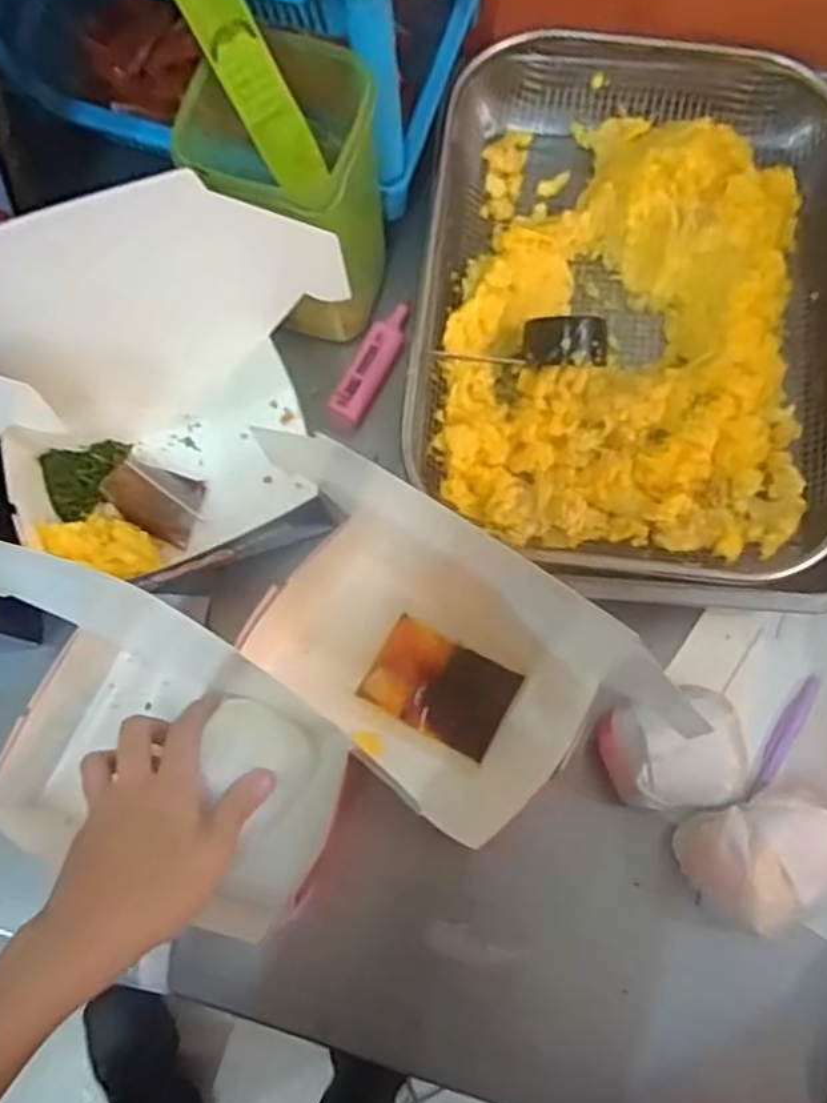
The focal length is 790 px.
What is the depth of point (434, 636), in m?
0.46
